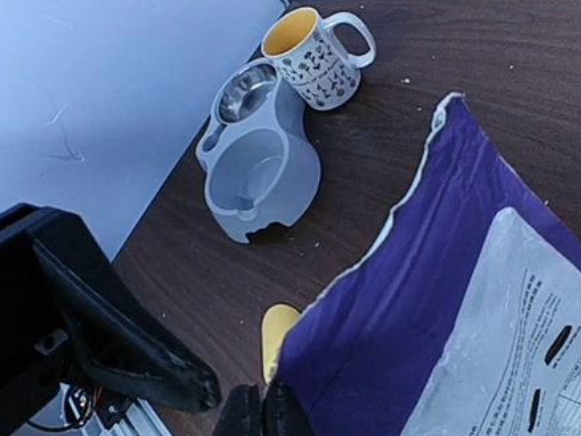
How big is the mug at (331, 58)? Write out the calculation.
True size ≈ 13.1 cm
Opposite edges: (289, 14), (357, 86)
Size in pixels = sqrt((357 - 289)^2 + (86 - 14)^2) = 99 px
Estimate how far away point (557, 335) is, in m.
0.135
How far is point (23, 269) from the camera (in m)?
0.136
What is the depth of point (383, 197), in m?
0.478
